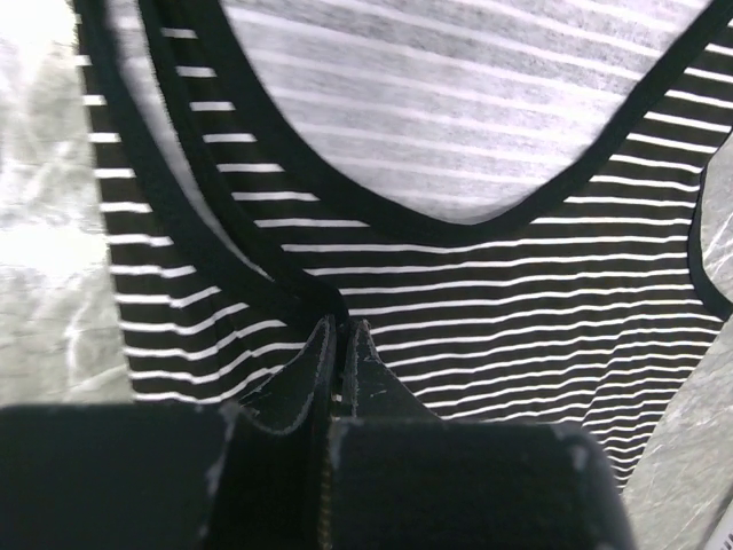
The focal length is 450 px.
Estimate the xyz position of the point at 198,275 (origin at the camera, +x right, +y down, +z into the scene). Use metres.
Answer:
(-0.057, -0.001, 0.154)

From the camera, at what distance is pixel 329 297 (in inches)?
6.92

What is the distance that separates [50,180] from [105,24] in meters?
0.05

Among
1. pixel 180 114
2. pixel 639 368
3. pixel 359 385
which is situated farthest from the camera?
pixel 639 368

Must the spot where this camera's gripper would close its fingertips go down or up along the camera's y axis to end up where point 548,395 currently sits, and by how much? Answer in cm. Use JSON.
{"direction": "down", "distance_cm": 4.9}

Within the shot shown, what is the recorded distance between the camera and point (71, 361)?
0.504 ft

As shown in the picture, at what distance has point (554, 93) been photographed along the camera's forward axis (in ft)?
0.57

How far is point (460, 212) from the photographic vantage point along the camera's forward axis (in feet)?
0.60

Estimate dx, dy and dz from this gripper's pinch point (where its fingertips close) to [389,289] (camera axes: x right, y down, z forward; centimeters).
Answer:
(1.6, -1.3, 3.7)

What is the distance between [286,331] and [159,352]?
0.152ft

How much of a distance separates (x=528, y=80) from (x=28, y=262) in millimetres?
183

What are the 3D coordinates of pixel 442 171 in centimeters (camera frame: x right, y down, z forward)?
(3.0, -4.1, 17.2)

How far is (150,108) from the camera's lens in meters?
0.13

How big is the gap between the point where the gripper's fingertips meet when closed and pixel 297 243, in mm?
39

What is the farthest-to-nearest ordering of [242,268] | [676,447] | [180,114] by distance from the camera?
[676,447] → [242,268] → [180,114]

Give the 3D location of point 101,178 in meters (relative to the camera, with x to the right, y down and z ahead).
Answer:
(-0.079, -0.030, 0.134)

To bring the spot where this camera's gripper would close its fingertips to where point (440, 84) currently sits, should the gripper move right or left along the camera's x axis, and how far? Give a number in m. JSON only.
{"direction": "right", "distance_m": 0.033}

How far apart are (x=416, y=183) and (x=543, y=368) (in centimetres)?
13.3

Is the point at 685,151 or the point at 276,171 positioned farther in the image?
the point at 685,151

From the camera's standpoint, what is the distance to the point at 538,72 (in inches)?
6.65

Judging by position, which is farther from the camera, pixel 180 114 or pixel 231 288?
pixel 231 288

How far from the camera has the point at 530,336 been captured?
0.23m

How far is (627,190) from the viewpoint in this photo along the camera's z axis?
0.682ft

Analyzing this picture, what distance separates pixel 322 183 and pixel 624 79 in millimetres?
135

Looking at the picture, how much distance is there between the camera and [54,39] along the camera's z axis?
117 millimetres

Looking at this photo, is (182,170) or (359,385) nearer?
(359,385)

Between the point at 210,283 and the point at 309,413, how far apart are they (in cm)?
9.6
